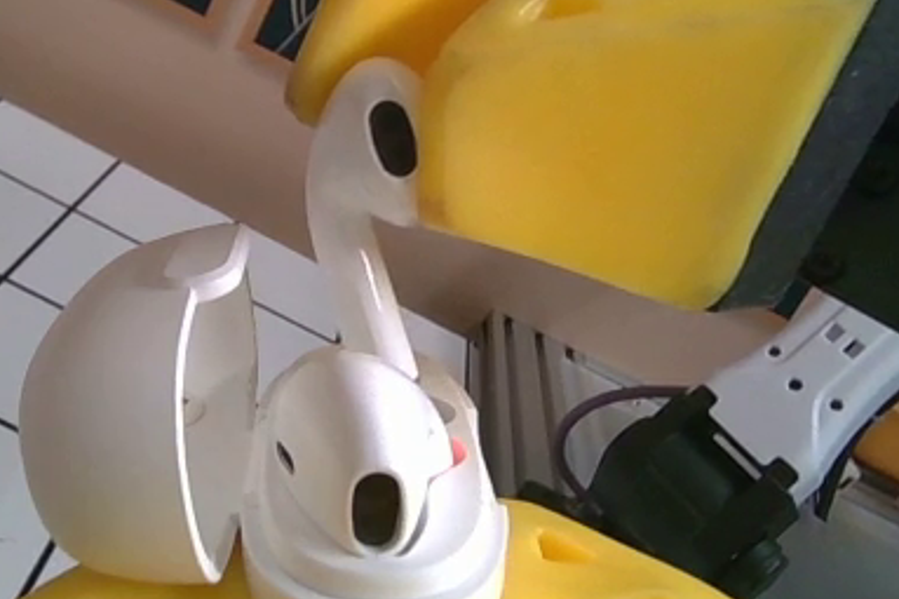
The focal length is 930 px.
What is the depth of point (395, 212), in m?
0.084
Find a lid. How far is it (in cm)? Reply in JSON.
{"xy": [139, 391], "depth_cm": 6.6}
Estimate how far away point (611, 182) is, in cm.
8.2
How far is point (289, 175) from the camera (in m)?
0.759
